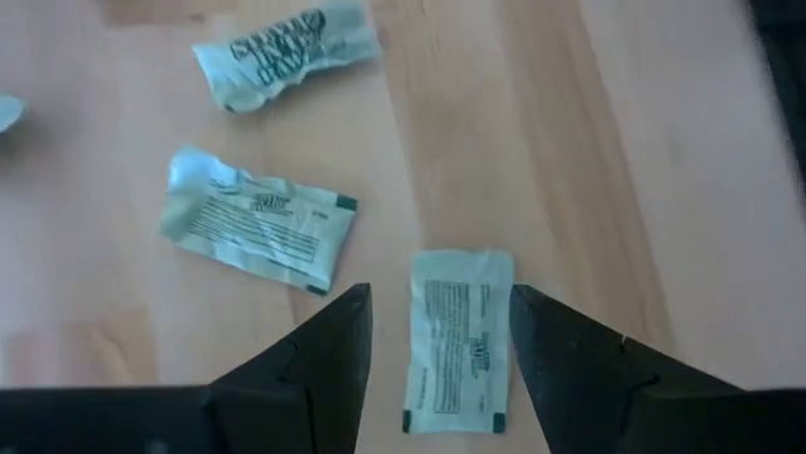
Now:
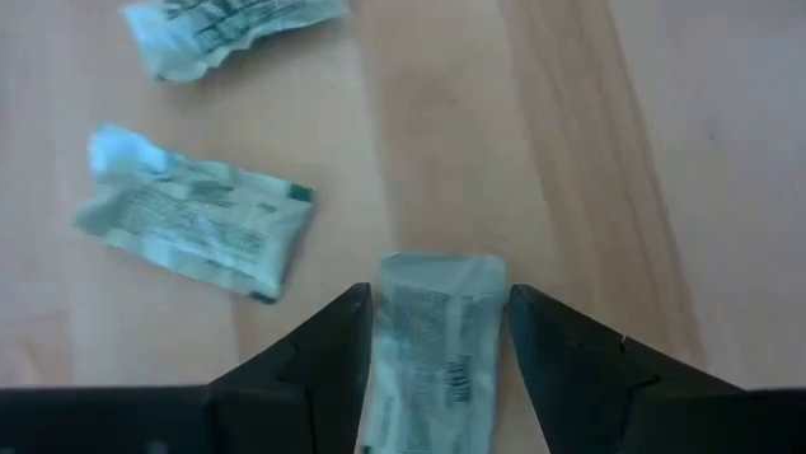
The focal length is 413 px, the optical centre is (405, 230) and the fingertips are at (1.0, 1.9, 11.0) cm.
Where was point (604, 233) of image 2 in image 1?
[592, 234]
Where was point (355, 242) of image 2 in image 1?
[391, 242]
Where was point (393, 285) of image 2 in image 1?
[423, 277]
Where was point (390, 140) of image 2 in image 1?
[418, 158]
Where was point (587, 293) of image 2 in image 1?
[580, 284]
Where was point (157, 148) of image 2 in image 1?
[227, 166]
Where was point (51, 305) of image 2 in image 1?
[134, 302]
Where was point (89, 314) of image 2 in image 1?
[168, 308]
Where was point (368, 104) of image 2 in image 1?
[398, 128]
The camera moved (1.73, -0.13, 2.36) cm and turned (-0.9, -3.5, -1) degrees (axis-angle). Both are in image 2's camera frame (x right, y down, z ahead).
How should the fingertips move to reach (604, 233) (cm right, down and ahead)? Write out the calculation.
Match in image 1: (592, 234)
Lens distortion: small
With the camera's turn undone = (592, 234) rotated by (0.9, 3.5, 1) degrees = (623, 231)
Disparity in x = 623 - 604 = 19 px
Pixels from centre = 623 - 405 = 218 px
Depth = (focal length * move right - pixels from centre * move ahead) / disparity = (413 * 1.73 - 218 * 2.36) / 19 = (714.49 - 514.48) / 19 = 200.01 / 19 = 10.5 cm
Right of the camera = (x - centre x) * depth / focal length = (604 - 405) * 10.5 / 413 = 5.1 cm
Down from the camera = (y - centre y) * depth / focal length = (233 - 230) * 10.5 / 413 = 0.1 cm
From the fingertips = (right, down, depth) - fingertips = (5.1, 0.1, 10.5) - (1.0, 1.9, 11.0) = (4.1, -1.8, -0.5) cm
Between the fingers? no
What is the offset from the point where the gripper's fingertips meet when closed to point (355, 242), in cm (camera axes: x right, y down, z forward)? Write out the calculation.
Match in image 1: (391, 242)
Lens distortion: small
With the camera's turn undone = (391, 242) rotated by (0.9, 3.5, 1) degrees = (416, 235)
Disparity in x = 416 - 355 = 61 px
Pixels from centre = 416 - 405 = 11 px
Depth = (focal length * move right - pixels from centre * move ahead) / disparity = (413 * 1.73 - 11 * 2.36) / 61 = (714.49 - 25.96) / 61 = 688.53 / 61 = 11.3 cm
Right of the camera = (x - centre x) * depth / focal length = (355 - 405) * 11.3 / 413 = -1.4 cm
Down from the camera = (y - centre y) * depth / focal length = (242 - 230) * 11.3 / 413 = 0.3 cm
From the fingertips = (right, down, depth) - fingertips = (-1.4, 0.3, 11.3) - (1.0, 1.9, 11.0) = (-2.4, -1.6, 0.3) cm
Between the fingers? maybe
